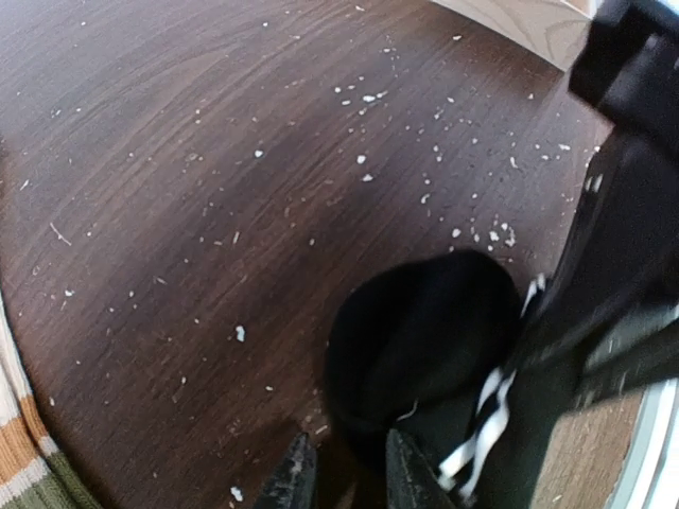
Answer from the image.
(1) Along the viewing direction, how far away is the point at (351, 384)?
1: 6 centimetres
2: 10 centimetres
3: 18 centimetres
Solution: 2
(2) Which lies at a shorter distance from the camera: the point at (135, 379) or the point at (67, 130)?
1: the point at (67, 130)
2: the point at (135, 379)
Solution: 2
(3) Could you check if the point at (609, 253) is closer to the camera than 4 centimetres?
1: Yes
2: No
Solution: 2
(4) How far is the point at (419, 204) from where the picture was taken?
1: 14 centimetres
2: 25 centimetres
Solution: 1
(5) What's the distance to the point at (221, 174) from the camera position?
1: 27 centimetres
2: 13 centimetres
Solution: 2
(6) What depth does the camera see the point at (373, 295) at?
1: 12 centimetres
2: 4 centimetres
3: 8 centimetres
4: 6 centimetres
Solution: 1
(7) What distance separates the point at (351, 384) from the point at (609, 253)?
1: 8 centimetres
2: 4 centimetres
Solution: 1
